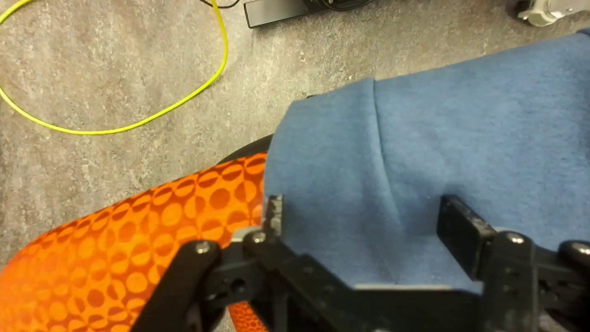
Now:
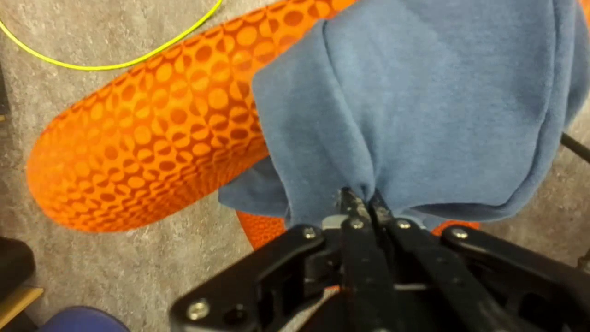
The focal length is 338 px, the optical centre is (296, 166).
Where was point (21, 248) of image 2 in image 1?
out of view
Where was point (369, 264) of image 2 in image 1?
on the gripper
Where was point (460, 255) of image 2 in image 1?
on the gripper
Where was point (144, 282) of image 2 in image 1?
out of view
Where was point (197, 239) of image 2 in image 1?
hidden
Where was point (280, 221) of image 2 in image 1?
hidden
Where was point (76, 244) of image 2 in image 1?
hidden
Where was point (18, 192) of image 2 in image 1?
out of view
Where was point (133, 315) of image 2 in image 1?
out of view
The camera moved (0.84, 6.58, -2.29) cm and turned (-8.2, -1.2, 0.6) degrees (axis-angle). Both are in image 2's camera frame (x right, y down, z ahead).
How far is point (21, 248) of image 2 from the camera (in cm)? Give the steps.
Same point in image 1: out of view, so can't triangulate
Depth: about 147.7 cm
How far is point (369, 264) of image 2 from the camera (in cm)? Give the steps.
Same point in image 1: it moves with the camera, so can't triangulate
Depth: about 9.6 cm
